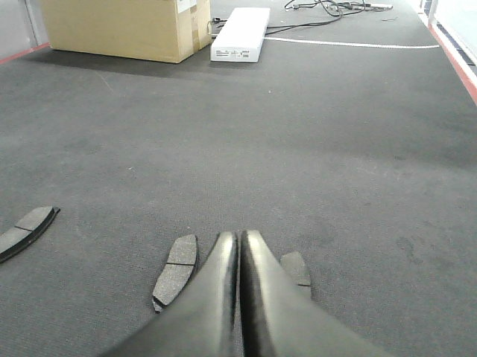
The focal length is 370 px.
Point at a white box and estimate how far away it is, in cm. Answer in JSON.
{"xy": [237, 44], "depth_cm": 107.8}
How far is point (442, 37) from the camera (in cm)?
128.9
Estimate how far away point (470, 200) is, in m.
0.53
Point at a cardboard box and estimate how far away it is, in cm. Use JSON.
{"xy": [154, 30], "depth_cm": 103.7}
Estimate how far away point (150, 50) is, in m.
1.08
